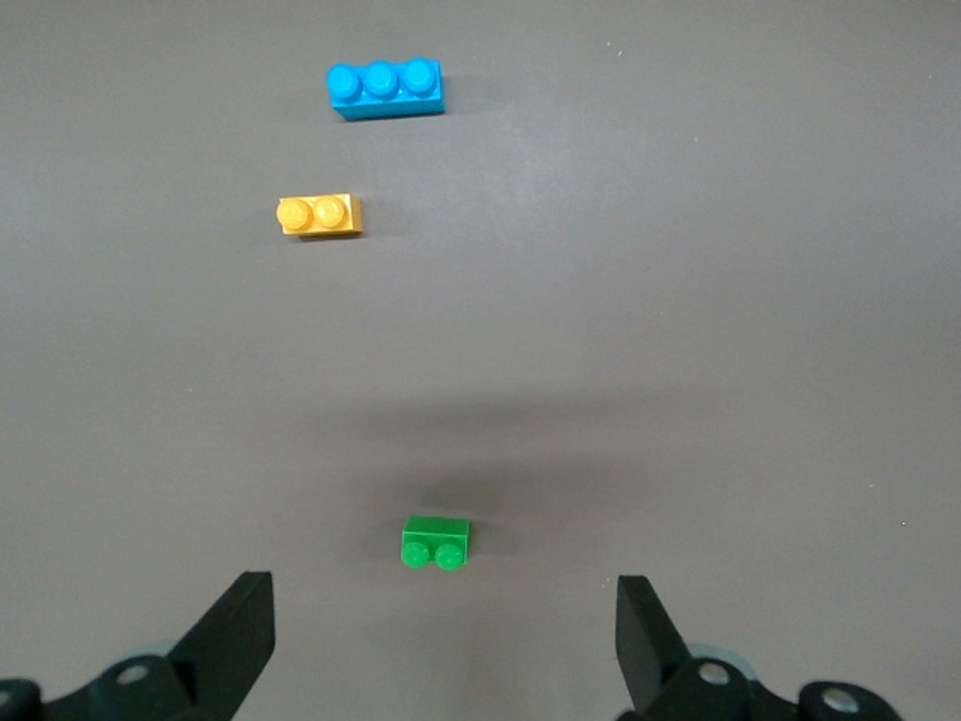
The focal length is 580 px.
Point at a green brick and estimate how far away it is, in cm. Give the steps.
Position in the image: (436, 544)
Endpoints: (401, 541), (468, 544)
Apparent size = √((468 − 401)² + (544 − 541)²) = 67 px
Physical size ≈ 6.4 cm
Depth = focal length × physical size ÷ apparent size = 580 × 6.4 ÷ 67 = 55.4 cm
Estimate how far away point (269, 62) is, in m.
0.525
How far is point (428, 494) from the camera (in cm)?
58.7
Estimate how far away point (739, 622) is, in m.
0.601
